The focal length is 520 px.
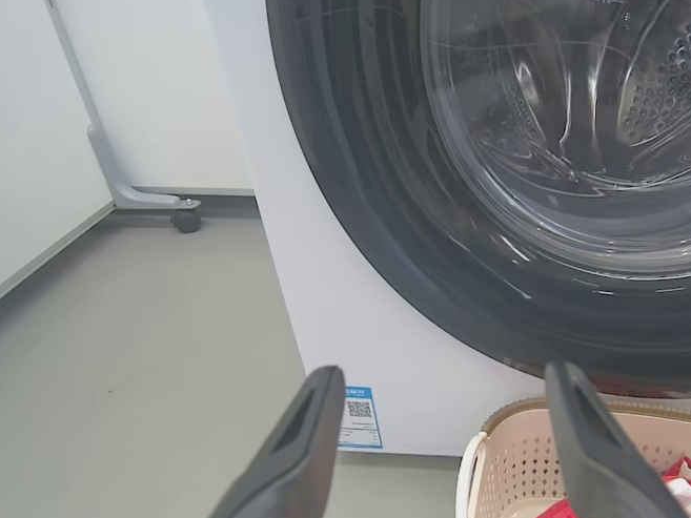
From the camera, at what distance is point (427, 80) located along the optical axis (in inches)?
15.51

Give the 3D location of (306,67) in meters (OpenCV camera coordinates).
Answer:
(-0.024, -0.128, 0.373)

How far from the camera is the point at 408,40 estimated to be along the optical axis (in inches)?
15.06

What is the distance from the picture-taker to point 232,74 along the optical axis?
1.373 ft

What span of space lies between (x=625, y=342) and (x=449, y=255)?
156 mm

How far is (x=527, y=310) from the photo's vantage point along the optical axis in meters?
0.403

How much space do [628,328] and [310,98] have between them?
29.3 cm

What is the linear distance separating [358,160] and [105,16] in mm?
883

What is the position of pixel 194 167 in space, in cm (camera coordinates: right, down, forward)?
(-31.4, -19.1, 120.1)

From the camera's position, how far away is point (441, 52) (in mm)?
385

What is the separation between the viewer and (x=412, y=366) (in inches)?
20.41

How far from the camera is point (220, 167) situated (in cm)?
118.7

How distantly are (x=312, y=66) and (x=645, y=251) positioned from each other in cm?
28.1

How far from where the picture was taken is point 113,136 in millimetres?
1210

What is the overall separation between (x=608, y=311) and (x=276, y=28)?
1.033ft

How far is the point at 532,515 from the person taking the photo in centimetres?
48.9

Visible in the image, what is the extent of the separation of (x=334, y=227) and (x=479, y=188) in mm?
132

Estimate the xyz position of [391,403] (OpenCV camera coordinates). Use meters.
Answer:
(0.050, 0.157, 0.548)
